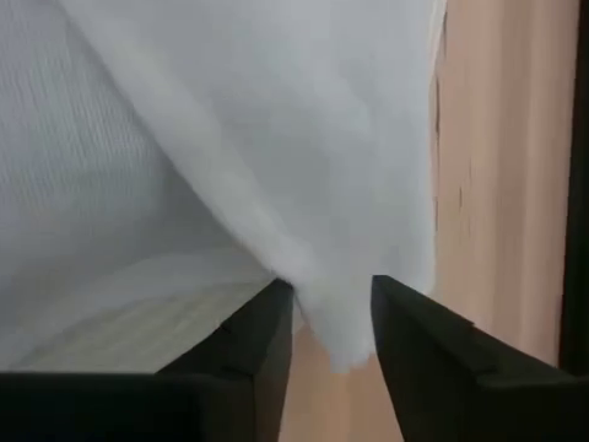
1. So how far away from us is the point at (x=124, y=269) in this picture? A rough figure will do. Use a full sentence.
The picture puts the point at (x=124, y=269) at a depth of 101 millimeters.
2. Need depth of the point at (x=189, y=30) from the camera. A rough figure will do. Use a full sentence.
The range from the camera to the point at (x=189, y=30) is 104 millimeters.
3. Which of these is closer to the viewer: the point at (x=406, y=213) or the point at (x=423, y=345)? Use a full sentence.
Between the point at (x=423, y=345) and the point at (x=406, y=213), the nearer to the camera turns out to be the point at (x=423, y=345).
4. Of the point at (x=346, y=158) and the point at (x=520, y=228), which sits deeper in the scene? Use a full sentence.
Measured from the camera, the farther of the point at (x=346, y=158) and the point at (x=520, y=228) is the point at (x=520, y=228).
